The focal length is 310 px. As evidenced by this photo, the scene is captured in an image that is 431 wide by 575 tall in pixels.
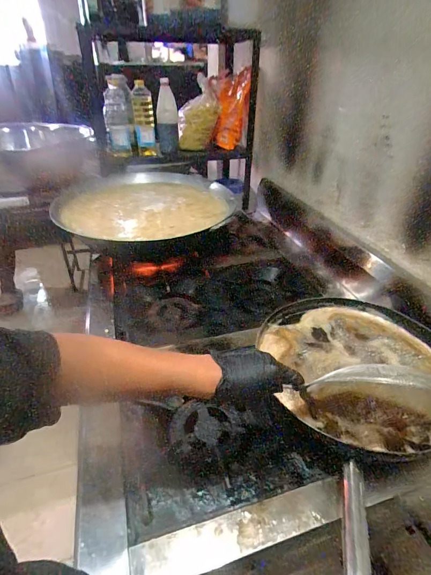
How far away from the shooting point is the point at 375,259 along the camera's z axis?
2.742 ft

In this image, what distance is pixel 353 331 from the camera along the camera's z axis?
2.198ft

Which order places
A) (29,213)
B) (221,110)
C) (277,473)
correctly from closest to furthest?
(277,473) → (29,213) → (221,110)

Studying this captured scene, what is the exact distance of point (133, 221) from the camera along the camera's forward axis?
0.968 metres

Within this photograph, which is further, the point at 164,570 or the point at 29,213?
the point at 29,213

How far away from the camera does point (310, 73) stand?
40.26 inches

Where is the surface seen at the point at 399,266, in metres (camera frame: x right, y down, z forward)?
(0.432, -0.050, 0.737)

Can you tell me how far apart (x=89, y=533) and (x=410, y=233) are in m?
0.809

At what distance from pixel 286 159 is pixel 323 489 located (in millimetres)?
1206

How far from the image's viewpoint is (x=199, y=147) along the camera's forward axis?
142.8cm

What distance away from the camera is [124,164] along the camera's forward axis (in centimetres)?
145.2

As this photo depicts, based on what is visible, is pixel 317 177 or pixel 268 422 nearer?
pixel 268 422

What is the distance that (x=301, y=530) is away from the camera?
422 millimetres

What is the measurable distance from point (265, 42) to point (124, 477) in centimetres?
138.9

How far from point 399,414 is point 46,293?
7.713 feet

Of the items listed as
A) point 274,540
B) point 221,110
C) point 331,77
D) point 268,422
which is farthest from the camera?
point 221,110

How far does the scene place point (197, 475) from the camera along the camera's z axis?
479mm

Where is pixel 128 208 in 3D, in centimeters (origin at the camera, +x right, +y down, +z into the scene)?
(-28.0, -25.4, 101.4)

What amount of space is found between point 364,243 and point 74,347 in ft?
2.545

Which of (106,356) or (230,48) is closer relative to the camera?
(106,356)

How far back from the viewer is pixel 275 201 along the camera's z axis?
1354 millimetres

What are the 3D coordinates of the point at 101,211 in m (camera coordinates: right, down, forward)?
(-0.360, -0.240, 0.985)

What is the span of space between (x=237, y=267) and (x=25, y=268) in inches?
78.70
